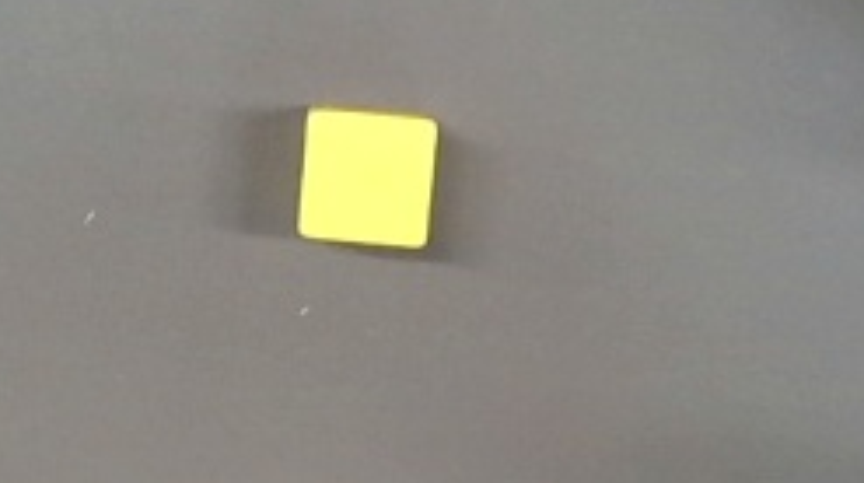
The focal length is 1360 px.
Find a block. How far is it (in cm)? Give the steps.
Position in the image: (372, 176)
Edge pixels: (303, 173), (435, 184)
Size in pixels = sqrt((435 - 303)**2 + (184 - 173)**2) = 132 px
Physical size ~ 5.1 cm
Distance from the camera = focal length * physical size / size in pixels = 1360 * 5.1 / 132 = 52.5 cm
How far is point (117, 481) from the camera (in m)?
0.595
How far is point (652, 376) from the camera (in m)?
0.581
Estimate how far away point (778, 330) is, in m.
0.576
